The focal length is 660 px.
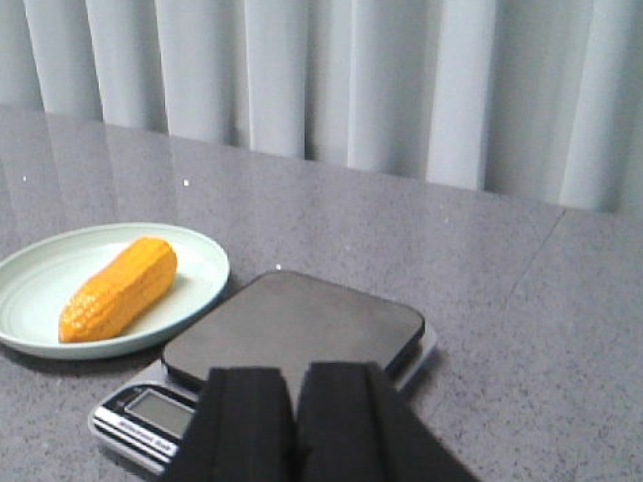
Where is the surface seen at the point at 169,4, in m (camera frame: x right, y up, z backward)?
(-0.200, 0.312, -0.871)

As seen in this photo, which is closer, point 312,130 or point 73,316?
point 73,316

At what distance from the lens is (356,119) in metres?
0.81

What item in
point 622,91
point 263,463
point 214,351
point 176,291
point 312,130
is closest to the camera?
point 263,463

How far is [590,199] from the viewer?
0.72m

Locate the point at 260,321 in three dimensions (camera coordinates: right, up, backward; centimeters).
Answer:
(-4.2, -5.5, -45.6)

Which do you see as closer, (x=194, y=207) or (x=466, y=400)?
(x=466, y=400)

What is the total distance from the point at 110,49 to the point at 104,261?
0.46 metres

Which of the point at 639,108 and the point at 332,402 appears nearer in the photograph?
the point at 332,402

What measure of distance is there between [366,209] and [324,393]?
624 millimetres

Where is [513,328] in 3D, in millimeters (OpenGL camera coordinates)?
(144, -66, -515)

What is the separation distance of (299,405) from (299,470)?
0.52 inches

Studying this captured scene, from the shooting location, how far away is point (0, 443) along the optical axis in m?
0.40

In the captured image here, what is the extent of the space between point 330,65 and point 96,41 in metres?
0.37

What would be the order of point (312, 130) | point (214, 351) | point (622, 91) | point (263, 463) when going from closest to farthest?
1. point (263, 463)
2. point (214, 351)
3. point (622, 91)
4. point (312, 130)

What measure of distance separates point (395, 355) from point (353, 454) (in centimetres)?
34.5

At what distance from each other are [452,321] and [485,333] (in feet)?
0.09

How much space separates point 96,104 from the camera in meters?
1.03

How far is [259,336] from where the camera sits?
0.44m

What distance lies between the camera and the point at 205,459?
0.269ft

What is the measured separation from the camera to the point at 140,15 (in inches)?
36.09

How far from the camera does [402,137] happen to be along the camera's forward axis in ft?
2.74

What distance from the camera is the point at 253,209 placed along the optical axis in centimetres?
71.9
